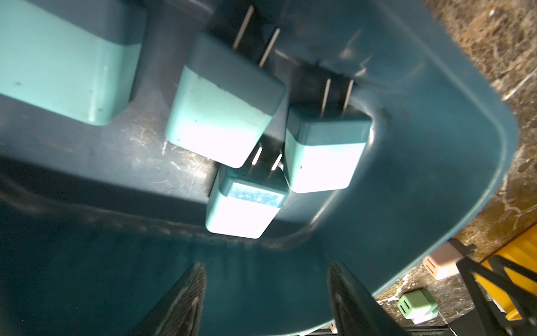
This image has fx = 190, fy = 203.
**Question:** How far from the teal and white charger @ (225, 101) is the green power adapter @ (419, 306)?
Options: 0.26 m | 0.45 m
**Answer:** 0.45 m

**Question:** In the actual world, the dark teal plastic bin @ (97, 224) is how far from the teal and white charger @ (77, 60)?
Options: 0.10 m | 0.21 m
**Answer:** 0.10 m

